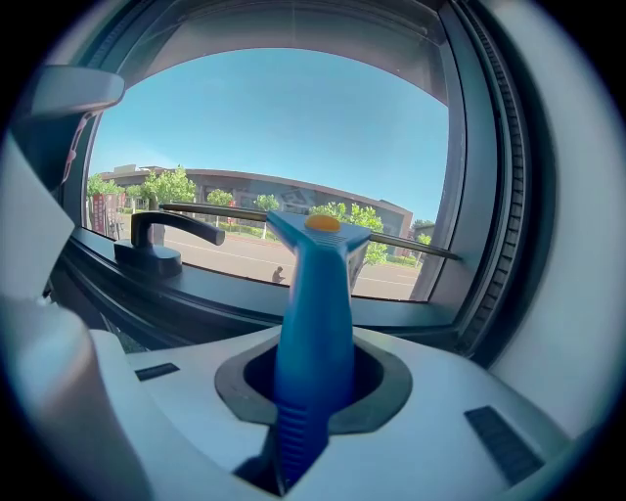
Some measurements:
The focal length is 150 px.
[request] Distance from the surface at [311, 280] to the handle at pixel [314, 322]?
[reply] about 2.2 centimeters
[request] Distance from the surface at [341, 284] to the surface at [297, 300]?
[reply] about 2.6 centimeters
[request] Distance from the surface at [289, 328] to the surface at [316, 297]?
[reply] about 2.1 centimeters
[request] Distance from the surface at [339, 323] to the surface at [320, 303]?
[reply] about 1.4 centimeters
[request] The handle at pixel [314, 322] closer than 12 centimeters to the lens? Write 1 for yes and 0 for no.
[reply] 1
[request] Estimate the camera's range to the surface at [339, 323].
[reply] about 7.0 centimeters
